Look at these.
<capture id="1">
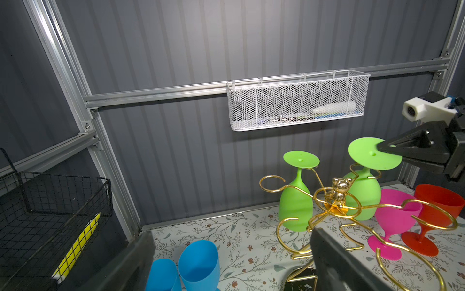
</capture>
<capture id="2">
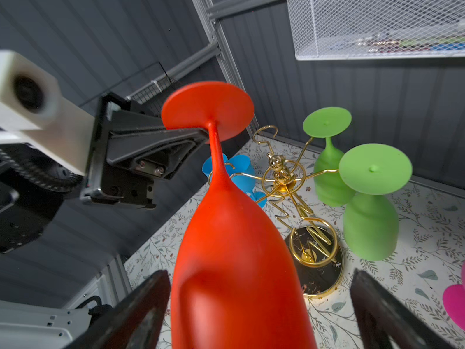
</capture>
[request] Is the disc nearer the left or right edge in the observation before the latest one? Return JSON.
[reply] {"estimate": "right"}
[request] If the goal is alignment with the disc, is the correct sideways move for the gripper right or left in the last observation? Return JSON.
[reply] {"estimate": "right"}
